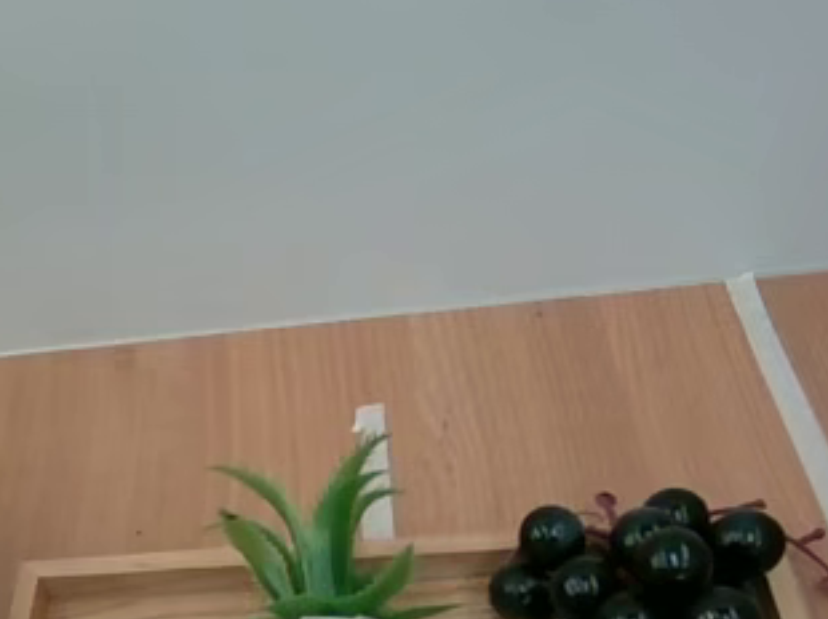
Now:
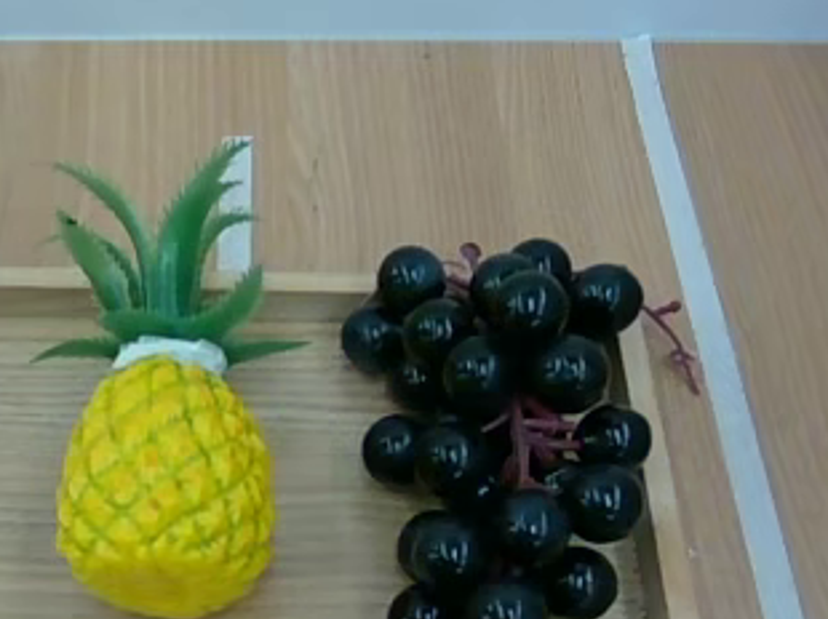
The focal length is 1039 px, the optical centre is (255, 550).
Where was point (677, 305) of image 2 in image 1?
[821, 531]
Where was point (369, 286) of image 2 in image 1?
[511, 543]
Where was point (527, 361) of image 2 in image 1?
[677, 613]
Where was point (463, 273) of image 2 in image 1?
[601, 523]
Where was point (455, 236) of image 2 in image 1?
[588, 484]
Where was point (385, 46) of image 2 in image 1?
[499, 310]
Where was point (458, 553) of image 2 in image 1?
out of view
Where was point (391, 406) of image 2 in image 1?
out of view
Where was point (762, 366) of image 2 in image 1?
out of view
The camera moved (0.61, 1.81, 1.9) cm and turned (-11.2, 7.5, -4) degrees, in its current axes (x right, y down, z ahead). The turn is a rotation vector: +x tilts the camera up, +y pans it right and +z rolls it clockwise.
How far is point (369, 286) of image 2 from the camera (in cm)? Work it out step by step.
In image 1: (511, 543)
Lens distortion: small
Corrected for the turn = (511, 543) rotated by (11.2, -7.5, 4) degrees = (381, 353)
Parallax in y = 353 - 286 = 67 px
Pixels from centre = 353 - 550 = -197 px
Depth = (focal length * move down - pixels from centre * move ahead) / parallax = (1039 * 1.81 - (-197) * 1.9) / 67 = (1880.59 - (-374.3)) / 67 = 2254.89 / 67 = 33.7 cm
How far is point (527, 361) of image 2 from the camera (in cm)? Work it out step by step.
In image 1: (677, 613)
Lens distortion: small
Corrected for the turn = (677, 613) rotated by (11.2, -7.5, 4) degrees = (529, 434)
Parallax in y = 434 - 361 = 73 px
Pixels from centre = 434 - 550 = -116 px
Depth = (focal length * move down - pixels from centre * move ahead) / parallax = (1039 * 1.81 - (-116) * 1.9) / 73 = (1880.59 - (-220.4)) / 73 = 2100.99 / 73 = 28.8 cm
